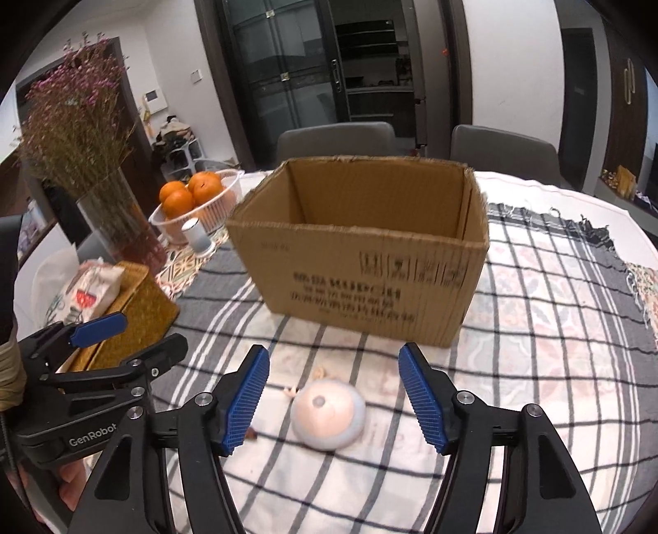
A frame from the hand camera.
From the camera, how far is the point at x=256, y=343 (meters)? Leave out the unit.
0.302

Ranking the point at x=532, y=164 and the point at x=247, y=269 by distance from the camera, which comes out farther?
point at x=532, y=164

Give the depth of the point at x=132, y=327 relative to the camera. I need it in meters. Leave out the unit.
0.271

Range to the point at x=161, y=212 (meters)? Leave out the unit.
0.541

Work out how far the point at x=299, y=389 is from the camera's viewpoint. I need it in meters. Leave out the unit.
0.250

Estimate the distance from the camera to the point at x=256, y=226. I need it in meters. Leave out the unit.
0.208

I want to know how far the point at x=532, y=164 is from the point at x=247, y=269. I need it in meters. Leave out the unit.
0.787

